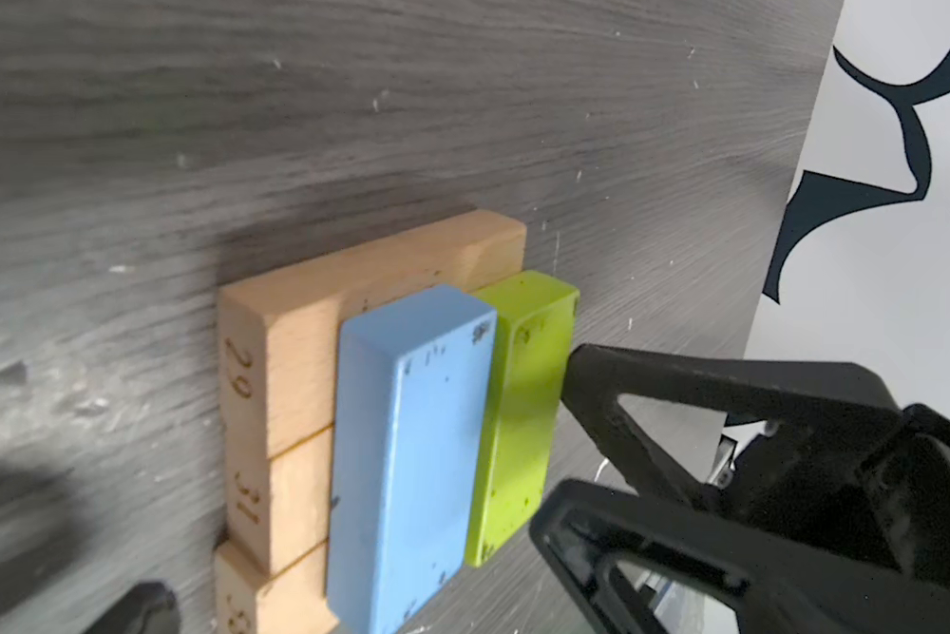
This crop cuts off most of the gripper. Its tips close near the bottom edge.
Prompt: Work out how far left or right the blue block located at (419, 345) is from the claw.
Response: I'd say 0.4 centimeters to the left.

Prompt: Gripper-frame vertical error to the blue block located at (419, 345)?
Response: About 2.7 centimeters up.

